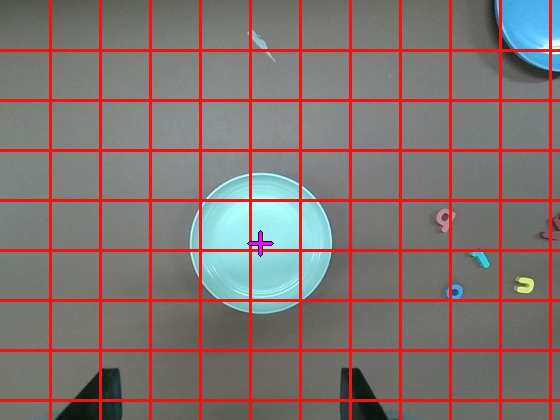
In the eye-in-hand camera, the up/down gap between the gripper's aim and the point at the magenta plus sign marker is 18 mm up.
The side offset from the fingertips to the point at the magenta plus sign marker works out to 17 mm right.
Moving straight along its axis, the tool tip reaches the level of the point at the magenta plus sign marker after 379 mm.
